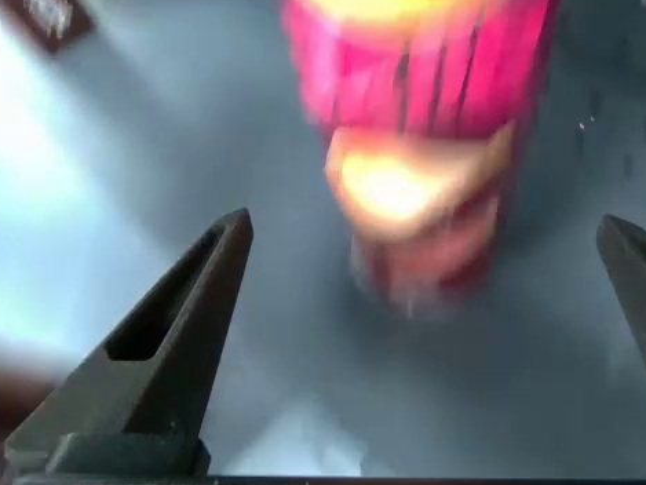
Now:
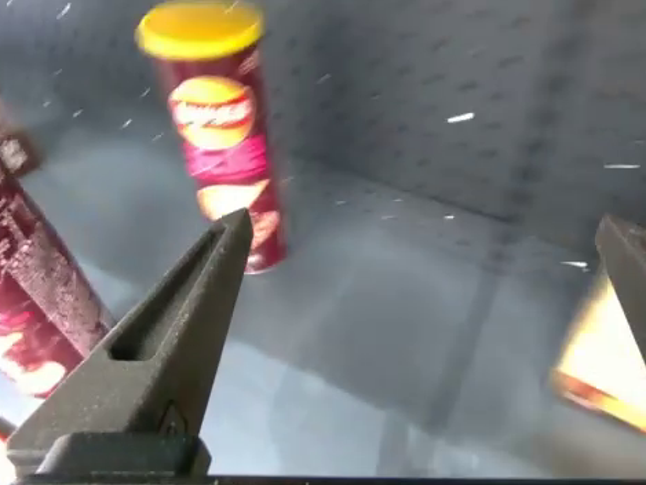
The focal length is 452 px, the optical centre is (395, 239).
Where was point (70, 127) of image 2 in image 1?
out of view
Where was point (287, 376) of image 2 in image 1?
out of view
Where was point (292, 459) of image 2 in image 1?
out of view
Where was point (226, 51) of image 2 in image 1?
out of view
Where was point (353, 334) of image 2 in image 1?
out of view
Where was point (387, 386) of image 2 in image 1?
out of view
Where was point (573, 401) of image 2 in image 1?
out of view
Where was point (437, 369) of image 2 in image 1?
out of view
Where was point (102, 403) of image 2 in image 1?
on the gripper
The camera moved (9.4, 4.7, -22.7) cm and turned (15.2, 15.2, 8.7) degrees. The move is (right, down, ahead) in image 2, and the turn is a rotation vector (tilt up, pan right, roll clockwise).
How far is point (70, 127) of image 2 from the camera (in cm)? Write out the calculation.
Match in image 1: out of view, so can't triangulate
Depth by eye ~ 57.1 cm
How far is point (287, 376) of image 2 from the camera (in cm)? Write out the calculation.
Match in image 1: out of view, so can't triangulate
Depth by eye ~ 35.3 cm
